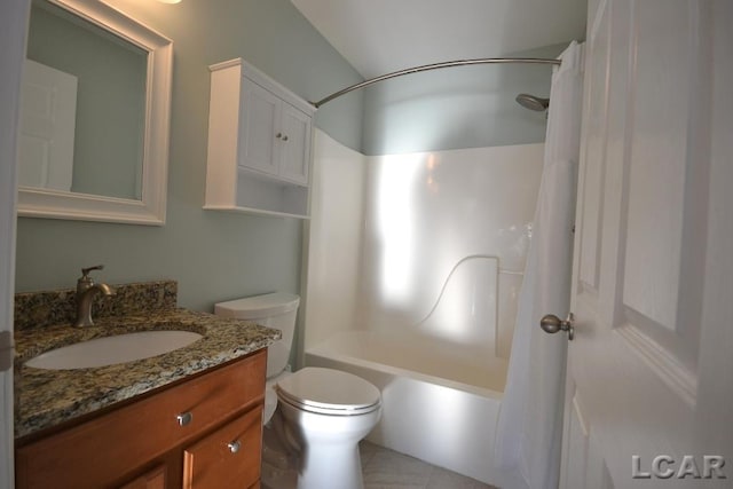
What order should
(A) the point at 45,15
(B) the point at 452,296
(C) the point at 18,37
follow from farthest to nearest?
1. (B) the point at 452,296
2. (A) the point at 45,15
3. (C) the point at 18,37

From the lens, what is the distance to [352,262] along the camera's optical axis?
8.05 feet

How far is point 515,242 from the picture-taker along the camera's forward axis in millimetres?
2092

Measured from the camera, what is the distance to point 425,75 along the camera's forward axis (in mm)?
2355

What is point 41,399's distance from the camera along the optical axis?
0.50 m

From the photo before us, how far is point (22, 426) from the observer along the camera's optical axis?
44cm

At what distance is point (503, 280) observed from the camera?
212cm

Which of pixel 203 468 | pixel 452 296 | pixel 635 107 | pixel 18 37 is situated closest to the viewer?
pixel 18 37

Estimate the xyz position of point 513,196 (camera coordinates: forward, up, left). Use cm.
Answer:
(210, 33, -102)

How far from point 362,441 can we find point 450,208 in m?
1.66

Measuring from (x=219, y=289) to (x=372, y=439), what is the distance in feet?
4.03

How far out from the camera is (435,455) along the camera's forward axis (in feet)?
5.29

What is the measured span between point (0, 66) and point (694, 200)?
0.74 meters

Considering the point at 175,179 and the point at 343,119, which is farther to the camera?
the point at 343,119

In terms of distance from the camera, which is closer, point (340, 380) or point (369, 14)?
point (340, 380)

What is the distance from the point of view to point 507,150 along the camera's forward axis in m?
2.12

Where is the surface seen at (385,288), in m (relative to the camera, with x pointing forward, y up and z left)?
(2.51, -0.36, -0.16)

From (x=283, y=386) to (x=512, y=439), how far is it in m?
1.07

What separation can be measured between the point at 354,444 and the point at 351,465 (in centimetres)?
9

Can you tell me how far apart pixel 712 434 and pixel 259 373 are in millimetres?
907

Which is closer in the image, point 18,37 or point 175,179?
point 18,37

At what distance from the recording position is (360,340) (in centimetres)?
237

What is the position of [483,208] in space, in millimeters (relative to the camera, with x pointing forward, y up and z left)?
(2184, 256, -845)
